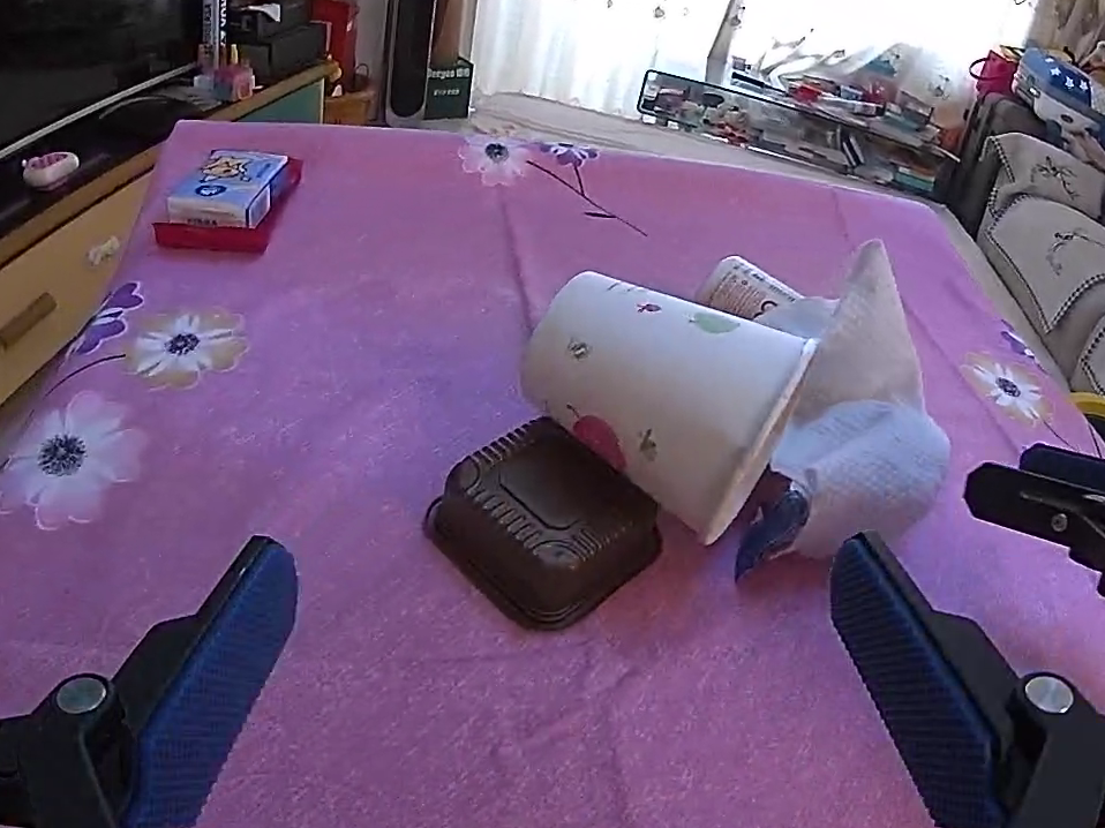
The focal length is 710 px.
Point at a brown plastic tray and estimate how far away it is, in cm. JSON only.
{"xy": [545, 539], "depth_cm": 21.7}
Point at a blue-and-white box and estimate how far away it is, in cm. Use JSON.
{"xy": [227, 196], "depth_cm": 36.1}
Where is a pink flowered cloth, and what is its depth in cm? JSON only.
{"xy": [562, 810], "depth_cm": 17.0}
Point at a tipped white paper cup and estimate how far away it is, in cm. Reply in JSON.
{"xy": [666, 392], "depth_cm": 21.3}
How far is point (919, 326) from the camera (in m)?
0.429
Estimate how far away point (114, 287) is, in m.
0.330
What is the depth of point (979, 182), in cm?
218.7
